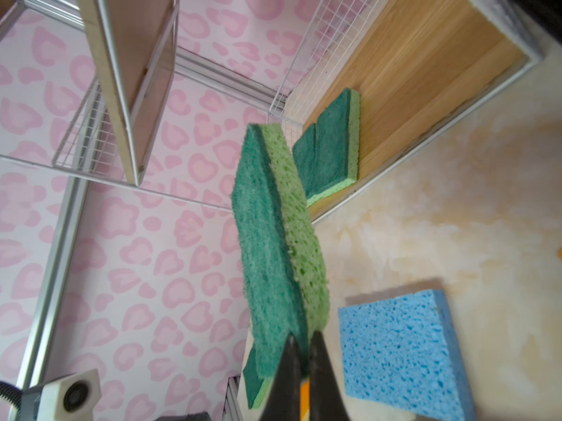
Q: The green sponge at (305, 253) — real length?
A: Roughly 9.9cm.
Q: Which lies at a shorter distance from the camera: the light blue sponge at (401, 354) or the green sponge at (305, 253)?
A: It's the green sponge.
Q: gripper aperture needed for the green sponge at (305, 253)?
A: About 1.2cm across.
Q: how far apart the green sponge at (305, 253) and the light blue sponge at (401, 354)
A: Estimated: 14.9cm.
